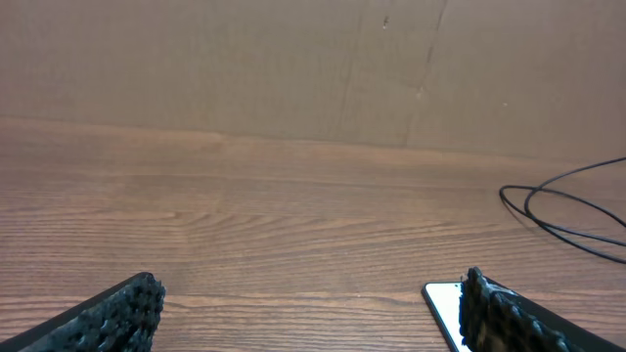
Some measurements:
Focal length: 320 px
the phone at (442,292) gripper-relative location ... 131mm right / 176mm down / 166mm forward
